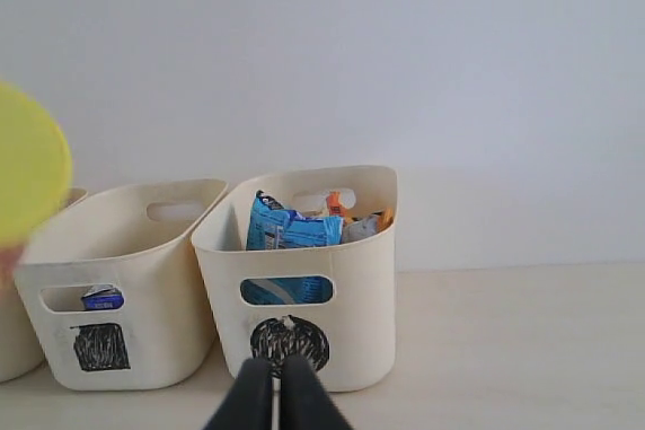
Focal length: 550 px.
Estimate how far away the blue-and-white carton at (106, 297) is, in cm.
51.0
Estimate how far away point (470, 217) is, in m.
0.65
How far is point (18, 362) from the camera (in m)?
0.59
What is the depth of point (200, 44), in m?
0.62
